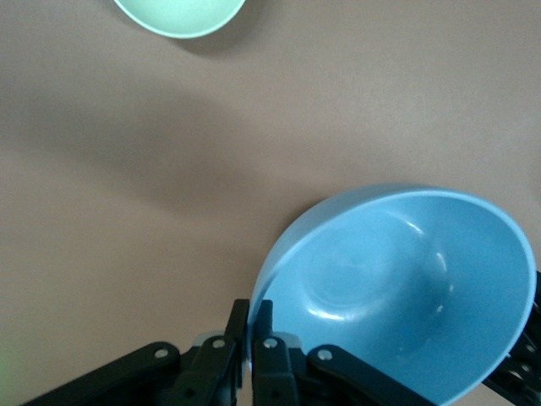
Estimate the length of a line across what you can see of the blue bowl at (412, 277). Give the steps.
Physical size ≈ 11.8 cm
Edges: (284, 232), (523, 327)
Size in pixels = √((523 − 284)² + (327 − 232)²) = 257 px
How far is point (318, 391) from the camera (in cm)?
10.8
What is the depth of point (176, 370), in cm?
10.9
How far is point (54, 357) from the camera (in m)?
0.474
